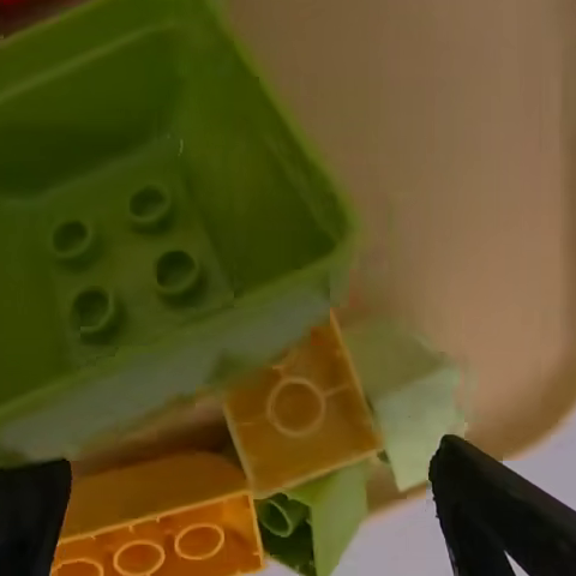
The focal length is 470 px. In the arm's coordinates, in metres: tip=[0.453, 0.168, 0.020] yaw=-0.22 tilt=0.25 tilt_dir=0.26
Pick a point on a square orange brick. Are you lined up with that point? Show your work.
Square orange brick: pixel (300, 409)
Going straight down, the gripper lands at: (233, 425)
Error right in the image ≈ 0.016 m
Error up in the image ≈ 0.003 m
Image right, in the arm's axes = (cos(yaw), sin(yaw)) = (cos(-0.22), sin(-0.22)) = (0.976, -0.218)
Image up, in the arm's axes = (-sin(yaw), cos(yaw)) = (0.218, 0.976)
Move = error right * image right + error up * image up = 0.016 * (0.976, -0.218) + 0.003 * (0.218, 0.976) = (0.016, -0.001) m
New position = tip + move = (0.453, 0.168) + (0.016, -0.001) = (0.469, 0.167) m
Distance to move = sqrt(0.016^2 + (-0.001)^2) = 0.016 m
Lined up (within 0.02 m)? 0.016 < 0.02, so yes
